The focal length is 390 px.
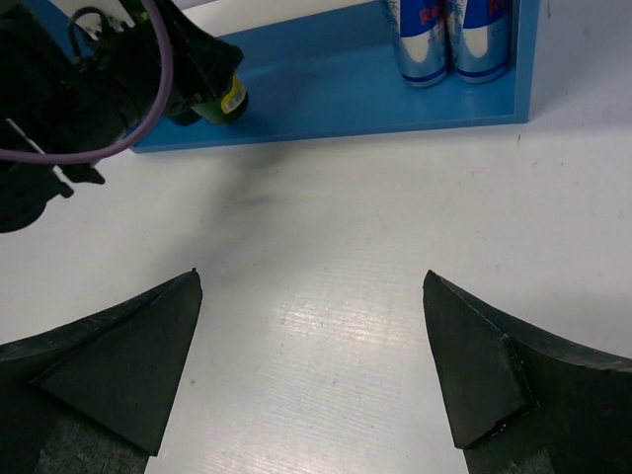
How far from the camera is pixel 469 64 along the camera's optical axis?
1.137 feet

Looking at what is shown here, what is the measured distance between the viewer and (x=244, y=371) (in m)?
0.354

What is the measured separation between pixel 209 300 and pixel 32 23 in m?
0.265

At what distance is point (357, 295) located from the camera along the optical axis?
34.2cm

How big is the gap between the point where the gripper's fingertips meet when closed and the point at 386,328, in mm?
190

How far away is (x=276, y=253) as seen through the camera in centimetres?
39.3

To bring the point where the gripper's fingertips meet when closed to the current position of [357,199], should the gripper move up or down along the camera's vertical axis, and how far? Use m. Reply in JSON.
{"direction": "up", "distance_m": 0.053}

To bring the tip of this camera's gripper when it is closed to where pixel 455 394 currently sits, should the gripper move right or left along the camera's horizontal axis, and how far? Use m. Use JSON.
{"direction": "right", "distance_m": 0.043}

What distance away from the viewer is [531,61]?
0.947 feet

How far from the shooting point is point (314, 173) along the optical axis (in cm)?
41.6

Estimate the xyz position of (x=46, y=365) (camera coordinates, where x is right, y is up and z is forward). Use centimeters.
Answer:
(-5.0, -2.4, 6.9)

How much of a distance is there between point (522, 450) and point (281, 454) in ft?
0.923

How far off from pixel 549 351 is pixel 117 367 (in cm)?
9.5

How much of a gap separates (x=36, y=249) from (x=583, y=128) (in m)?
0.691

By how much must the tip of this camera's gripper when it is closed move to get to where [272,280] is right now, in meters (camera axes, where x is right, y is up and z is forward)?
(-0.046, -0.027, 0.232)

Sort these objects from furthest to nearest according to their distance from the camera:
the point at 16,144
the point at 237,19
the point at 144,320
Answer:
the point at 237,19 → the point at 16,144 → the point at 144,320

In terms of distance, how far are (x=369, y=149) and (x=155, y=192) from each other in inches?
11.43

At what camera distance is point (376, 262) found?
34.7 centimetres

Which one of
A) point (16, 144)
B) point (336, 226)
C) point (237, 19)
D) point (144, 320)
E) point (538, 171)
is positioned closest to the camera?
point (144, 320)

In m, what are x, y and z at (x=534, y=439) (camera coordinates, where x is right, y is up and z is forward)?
(0.039, -0.038, 0.070)

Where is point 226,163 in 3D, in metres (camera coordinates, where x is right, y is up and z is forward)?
(-0.119, 0.087, 0.476)

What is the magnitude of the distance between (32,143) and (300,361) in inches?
10.53

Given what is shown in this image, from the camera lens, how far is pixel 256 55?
0.532 meters

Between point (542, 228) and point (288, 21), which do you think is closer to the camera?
point (542, 228)

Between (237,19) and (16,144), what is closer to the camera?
(16,144)

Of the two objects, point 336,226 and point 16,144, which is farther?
point 336,226

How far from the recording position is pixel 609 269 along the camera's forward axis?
0.276 m
